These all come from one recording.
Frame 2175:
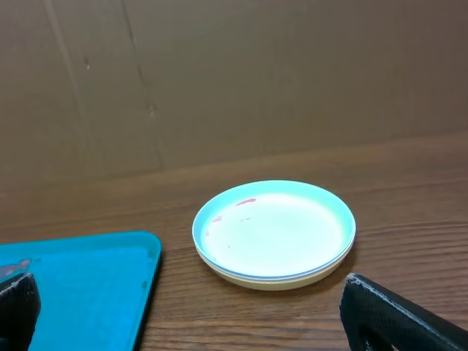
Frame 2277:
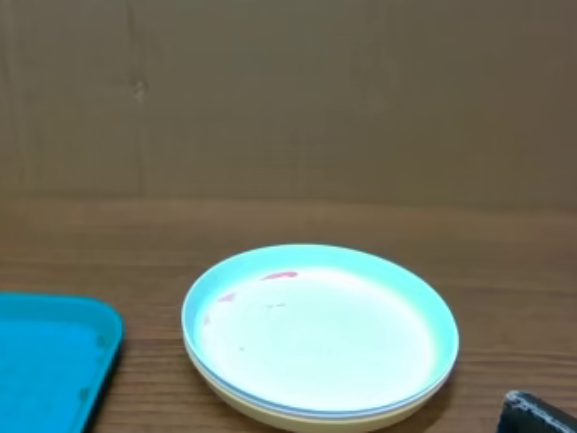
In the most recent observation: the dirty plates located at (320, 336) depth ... 39.4 centimetres
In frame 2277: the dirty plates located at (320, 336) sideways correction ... 6.5 centimetres to the right
